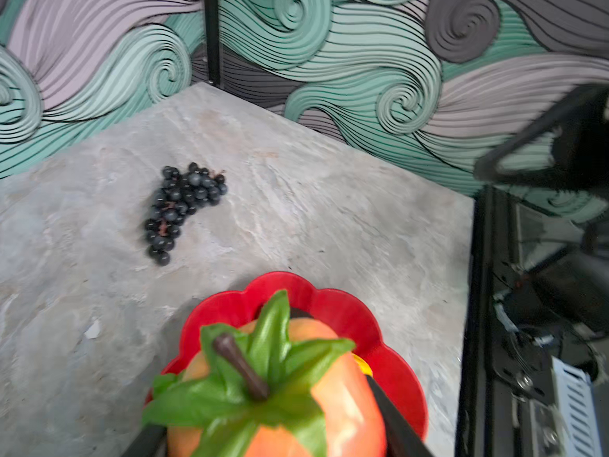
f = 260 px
Find the real distance, not the image one, between the spot at pixel 127,209 and the spot at pixel 151,149. A rough figure will do. Approximately 15cm.
please estimate depth for the spot at pixel 545,96
A rough figure will do. Approximately 52cm.
Depth reading at the spot at pixel 289,354? A rough figure will do. Approximately 7cm.
Could you figure out which of the spot at pixel 127,209 and the spot at pixel 350,404 is farther away? The spot at pixel 127,209.
The spot at pixel 457,204 closer than 80cm to the lens? Yep.
camera to the spot at pixel 151,149 distance pls
A rough figure will do. Approximately 48cm.
What's the length of the vector from the spot at pixel 545,96 to the spot at pixel 350,404? A rough figure will do. Approximately 66cm.
Estimate the distance between the camera and the spot at pixel 454,39. A rough figure will do. Approximately 52cm.
